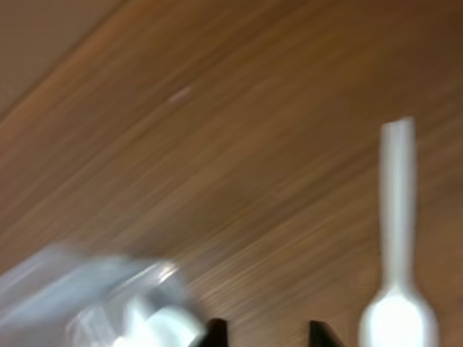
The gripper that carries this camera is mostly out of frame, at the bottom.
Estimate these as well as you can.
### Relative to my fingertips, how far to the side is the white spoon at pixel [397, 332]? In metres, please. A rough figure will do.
0.08 metres right

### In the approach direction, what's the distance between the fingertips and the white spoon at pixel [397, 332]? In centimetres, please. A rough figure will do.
~10 centimetres

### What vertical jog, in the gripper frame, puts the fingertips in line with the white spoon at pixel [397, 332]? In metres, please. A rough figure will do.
0.09 metres down

